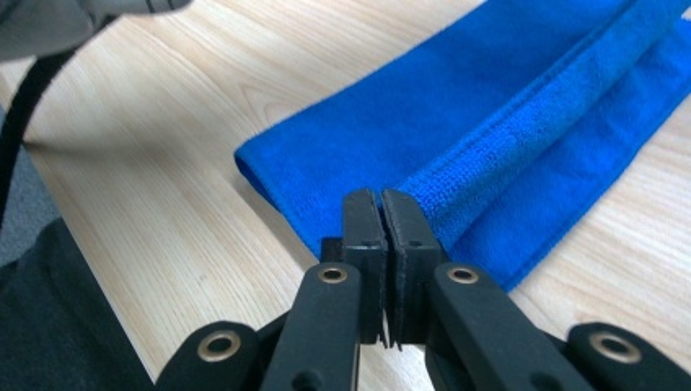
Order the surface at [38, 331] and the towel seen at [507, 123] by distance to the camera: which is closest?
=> The towel seen at [507, 123].
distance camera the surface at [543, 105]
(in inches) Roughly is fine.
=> 7in.
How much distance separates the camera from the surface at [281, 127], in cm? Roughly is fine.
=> 21cm.
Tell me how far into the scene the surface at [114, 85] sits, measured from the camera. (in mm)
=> 253mm.
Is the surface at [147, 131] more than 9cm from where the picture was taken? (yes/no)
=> Yes.
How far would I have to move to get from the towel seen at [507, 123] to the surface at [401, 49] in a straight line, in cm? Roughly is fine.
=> 12cm.
